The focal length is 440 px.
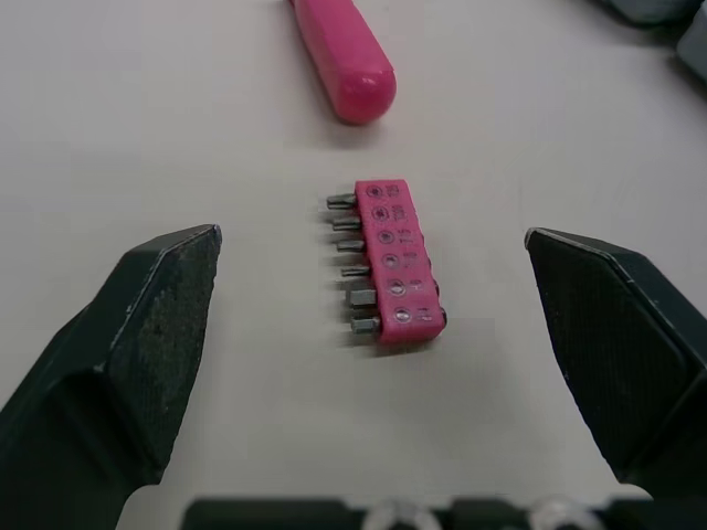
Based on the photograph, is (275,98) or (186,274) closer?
(186,274)

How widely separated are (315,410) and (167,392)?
0.127 feet

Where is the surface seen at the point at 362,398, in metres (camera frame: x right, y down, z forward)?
(0.002, 0.031, 0.101)

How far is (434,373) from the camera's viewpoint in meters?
0.105

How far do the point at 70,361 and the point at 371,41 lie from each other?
0.129 metres

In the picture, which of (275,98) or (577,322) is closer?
(577,322)

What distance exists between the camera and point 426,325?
0.334 ft

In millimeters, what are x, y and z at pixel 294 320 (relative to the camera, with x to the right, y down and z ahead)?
(-15, 14, 109)

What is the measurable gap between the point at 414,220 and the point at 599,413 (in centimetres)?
6.4

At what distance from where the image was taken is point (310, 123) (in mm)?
147

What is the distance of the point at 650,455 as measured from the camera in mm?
62

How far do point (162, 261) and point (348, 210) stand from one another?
0.218 feet

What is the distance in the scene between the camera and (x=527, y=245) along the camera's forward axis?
0.315ft

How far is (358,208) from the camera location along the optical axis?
0.120m

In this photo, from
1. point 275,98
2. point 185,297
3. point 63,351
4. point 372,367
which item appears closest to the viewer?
point 63,351

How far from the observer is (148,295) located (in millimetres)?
63

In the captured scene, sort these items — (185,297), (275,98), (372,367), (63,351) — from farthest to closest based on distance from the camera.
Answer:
1. (275,98)
2. (372,367)
3. (185,297)
4. (63,351)

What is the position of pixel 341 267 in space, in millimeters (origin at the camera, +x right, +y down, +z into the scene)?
(-3, 1, 117)

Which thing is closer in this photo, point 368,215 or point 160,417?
point 160,417

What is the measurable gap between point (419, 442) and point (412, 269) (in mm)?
40

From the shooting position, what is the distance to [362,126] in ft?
0.485

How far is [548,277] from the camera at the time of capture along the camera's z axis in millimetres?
89

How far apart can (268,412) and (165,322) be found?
39 millimetres
